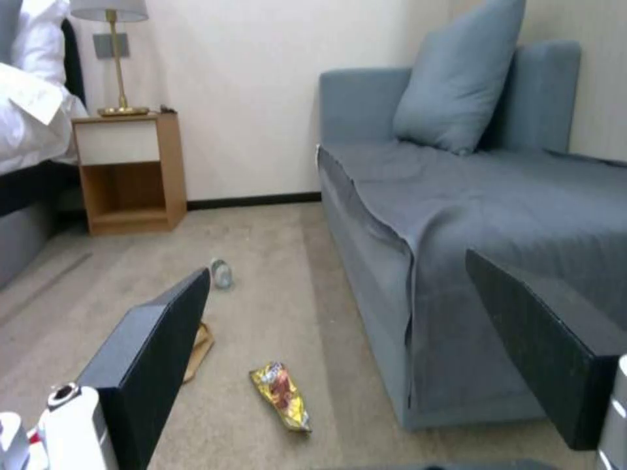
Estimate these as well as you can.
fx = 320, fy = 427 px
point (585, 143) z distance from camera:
1.04 m.
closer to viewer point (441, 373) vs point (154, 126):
Point (441, 373).
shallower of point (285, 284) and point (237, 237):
Point (285, 284).
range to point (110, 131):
1.50 m.
